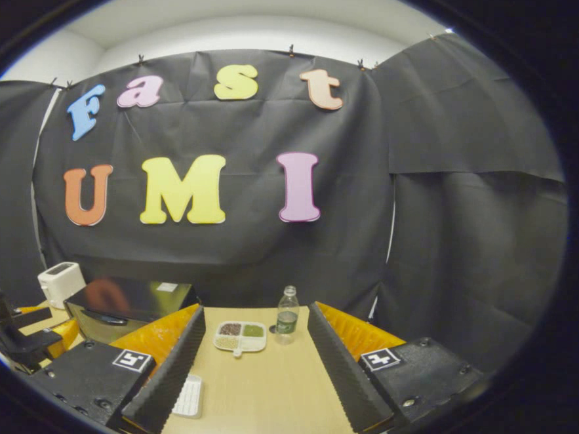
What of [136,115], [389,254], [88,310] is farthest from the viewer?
[389,254]

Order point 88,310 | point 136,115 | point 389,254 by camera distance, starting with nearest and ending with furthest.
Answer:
point 88,310
point 136,115
point 389,254

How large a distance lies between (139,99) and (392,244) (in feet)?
4.441

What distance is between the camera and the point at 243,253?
2.442 ft

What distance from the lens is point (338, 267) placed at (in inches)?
33.38

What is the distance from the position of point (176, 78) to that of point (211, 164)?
0.539 m

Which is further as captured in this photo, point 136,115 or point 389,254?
point 389,254

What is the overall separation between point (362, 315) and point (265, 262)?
0.647 metres

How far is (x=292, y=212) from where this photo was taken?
0.775 m

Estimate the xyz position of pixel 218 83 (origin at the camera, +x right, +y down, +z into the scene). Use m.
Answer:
(-0.272, -0.666, 0.689)

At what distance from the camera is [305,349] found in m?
0.478

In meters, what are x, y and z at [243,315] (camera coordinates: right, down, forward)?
(-0.145, 0.381, 0.631)

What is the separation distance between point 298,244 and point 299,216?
122mm

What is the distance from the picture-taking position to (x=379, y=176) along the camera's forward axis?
2.848ft

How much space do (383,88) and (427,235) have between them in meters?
0.838

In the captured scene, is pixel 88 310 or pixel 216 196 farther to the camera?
pixel 216 196

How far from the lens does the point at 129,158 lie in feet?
2.038

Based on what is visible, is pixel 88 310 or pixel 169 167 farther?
pixel 169 167

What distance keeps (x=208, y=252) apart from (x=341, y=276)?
1.862ft

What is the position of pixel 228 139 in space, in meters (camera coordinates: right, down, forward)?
(-0.220, -0.340, 0.724)

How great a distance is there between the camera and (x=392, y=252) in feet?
2.864

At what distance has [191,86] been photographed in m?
0.660

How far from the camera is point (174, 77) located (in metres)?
0.631
